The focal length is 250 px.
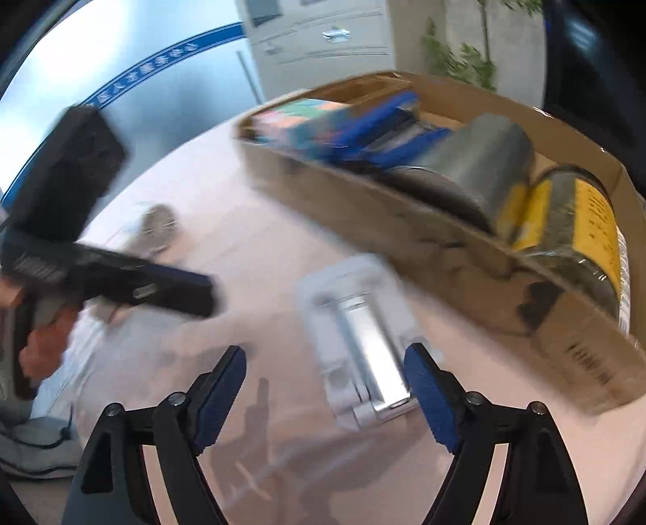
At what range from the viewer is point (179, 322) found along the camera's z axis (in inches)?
7.77

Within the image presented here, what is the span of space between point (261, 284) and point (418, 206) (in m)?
0.134

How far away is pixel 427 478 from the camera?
9.7cm

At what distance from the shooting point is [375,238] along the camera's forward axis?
0.168 m

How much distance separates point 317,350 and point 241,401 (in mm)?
66

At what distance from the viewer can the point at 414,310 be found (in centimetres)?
15.7

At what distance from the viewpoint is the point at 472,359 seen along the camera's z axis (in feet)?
0.422

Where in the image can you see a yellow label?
(595, 227)

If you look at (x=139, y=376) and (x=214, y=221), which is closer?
(x=139, y=376)

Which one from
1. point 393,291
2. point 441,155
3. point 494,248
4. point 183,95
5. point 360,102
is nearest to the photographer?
point 494,248

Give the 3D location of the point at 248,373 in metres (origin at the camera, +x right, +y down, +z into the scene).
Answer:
(-0.055, 0.065, 0.159)

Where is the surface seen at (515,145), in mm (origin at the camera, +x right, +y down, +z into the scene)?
(140, -100, 124)

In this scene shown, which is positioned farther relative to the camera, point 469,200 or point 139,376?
point 139,376

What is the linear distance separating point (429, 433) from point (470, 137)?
0.612 ft

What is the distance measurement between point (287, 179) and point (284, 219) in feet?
0.143

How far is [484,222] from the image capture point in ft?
0.335

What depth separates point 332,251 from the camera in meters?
0.199

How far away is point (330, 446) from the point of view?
12.2cm
